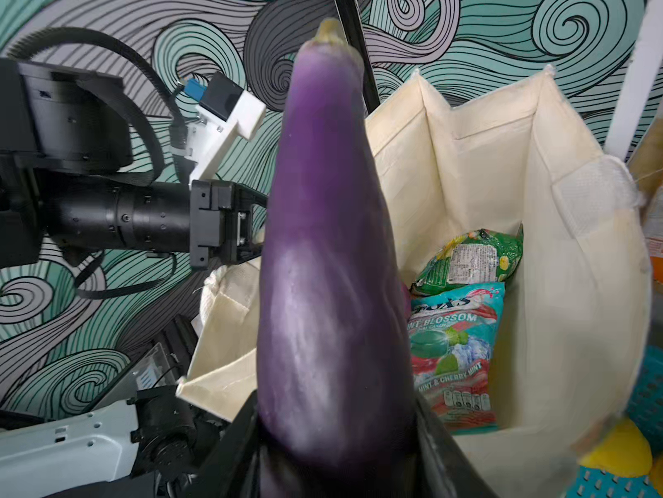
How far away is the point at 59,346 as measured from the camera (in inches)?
21.22

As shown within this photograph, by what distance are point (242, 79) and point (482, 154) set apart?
20.30 inches

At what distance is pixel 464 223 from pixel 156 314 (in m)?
0.652

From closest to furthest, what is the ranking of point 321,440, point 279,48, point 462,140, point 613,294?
1. point 321,440
2. point 613,294
3. point 462,140
4. point 279,48

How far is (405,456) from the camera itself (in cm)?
7.1

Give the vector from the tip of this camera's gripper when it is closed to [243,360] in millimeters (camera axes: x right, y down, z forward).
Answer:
(-55, 16, 81)

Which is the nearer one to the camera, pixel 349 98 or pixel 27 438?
pixel 349 98

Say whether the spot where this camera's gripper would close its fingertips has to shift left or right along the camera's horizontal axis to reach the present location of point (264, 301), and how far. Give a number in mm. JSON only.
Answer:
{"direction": "left", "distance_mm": 19}

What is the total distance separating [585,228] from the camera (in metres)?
0.165

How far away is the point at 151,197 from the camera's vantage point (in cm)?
22.7

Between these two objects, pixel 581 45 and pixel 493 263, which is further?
pixel 581 45

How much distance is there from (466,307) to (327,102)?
0.904ft

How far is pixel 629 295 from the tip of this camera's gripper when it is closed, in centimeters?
15.5

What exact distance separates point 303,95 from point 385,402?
3.66 inches

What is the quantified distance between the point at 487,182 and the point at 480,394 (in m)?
0.185

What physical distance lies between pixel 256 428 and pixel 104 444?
1.162 ft

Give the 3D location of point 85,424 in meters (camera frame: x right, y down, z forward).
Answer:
(-0.269, 0.180, 0.313)

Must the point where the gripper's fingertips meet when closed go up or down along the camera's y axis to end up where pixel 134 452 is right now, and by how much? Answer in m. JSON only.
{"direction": "down", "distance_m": 0.163}

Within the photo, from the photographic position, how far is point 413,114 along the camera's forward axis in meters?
0.275

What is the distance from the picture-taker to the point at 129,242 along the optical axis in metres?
0.229

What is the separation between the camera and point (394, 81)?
28.15 inches

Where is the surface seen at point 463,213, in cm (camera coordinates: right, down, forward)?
(15.6, -4.0, 32.9)

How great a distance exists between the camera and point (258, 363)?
0.077 meters

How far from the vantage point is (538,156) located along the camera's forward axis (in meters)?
0.209

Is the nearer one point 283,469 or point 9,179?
point 283,469

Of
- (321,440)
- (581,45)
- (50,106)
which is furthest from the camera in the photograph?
(581,45)

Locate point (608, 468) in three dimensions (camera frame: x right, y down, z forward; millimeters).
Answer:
(256, 190, 256)
